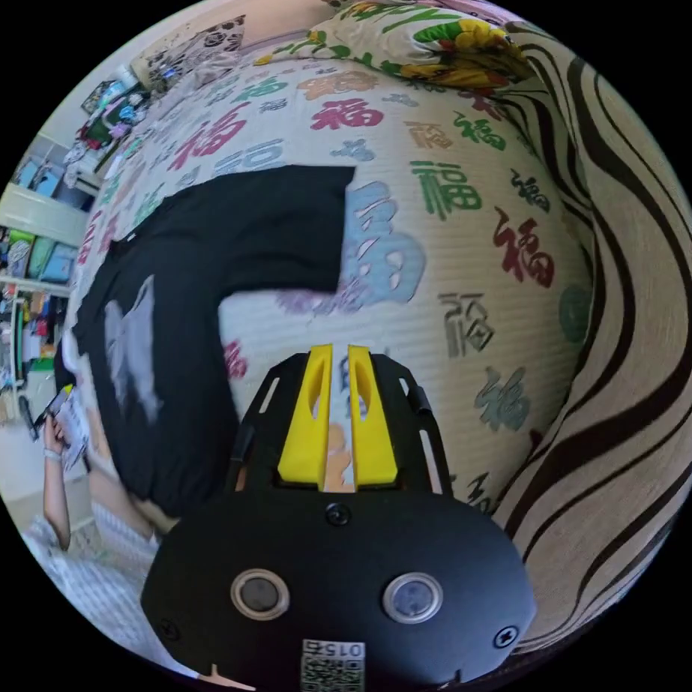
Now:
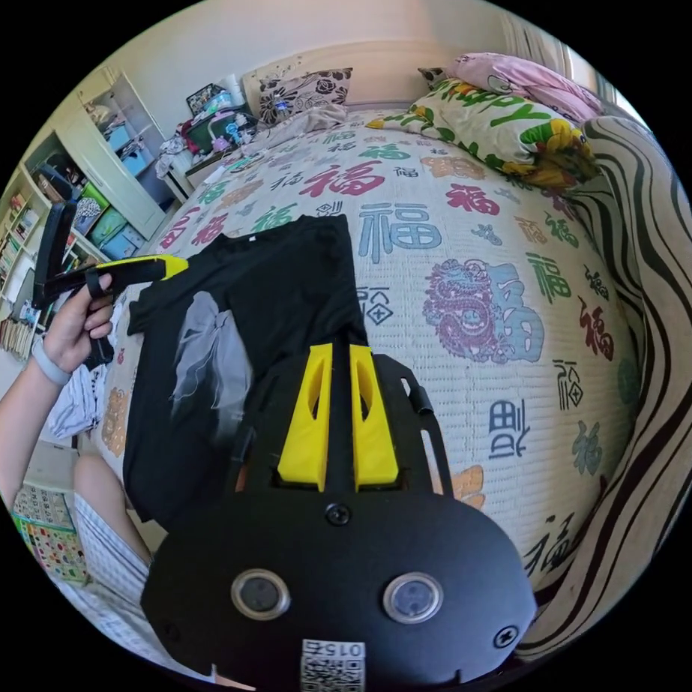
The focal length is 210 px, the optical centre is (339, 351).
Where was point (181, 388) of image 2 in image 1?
[120, 390]
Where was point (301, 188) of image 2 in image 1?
[170, 162]
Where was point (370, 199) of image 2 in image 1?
[225, 152]
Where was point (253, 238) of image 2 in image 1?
[132, 237]
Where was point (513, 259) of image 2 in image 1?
[388, 173]
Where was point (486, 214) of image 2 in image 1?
[361, 126]
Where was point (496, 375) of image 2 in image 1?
[345, 327]
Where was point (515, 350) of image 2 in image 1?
[373, 292]
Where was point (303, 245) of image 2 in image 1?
[164, 232]
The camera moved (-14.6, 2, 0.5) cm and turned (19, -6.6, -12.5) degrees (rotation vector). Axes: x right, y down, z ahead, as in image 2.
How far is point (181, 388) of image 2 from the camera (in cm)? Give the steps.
In image 1: (120, 390)
Lens distortion: too large to triangulate
Estimated depth ≈ 26.8 cm
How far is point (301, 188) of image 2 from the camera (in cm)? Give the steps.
In image 1: (170, 162)
Lens distortion: too large to triangulate
Estimated depth ≈ 39.6 cm
